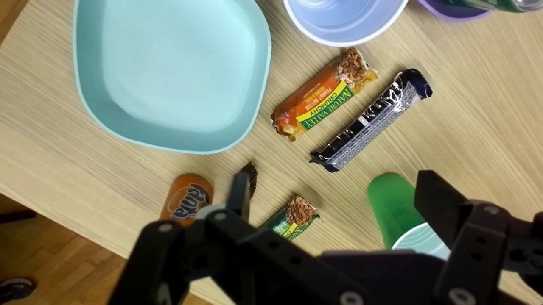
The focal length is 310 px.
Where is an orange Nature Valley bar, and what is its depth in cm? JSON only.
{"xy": [320, 100], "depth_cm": 34.2}
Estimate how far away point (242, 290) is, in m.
0.100
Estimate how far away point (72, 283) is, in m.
1.461
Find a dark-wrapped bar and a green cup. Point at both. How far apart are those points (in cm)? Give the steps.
Dark-wrapped bar: at (373, 123), depth: about 36.7 cm
Green cup: at (388, 199), depth: about 38.8 cm
Offset in the image plane: about 9.7 cm
Depth offset = 38.8 - 36.7 = 2.1 cm
Straight-line distance = sqrt(offset in the image plane^2 + depth offset^2) = sqrt(9.7^2 + 2.1^2) = 9.9 cm
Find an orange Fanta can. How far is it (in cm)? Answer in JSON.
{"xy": [186, 201], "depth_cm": 35.9}
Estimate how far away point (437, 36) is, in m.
0.343
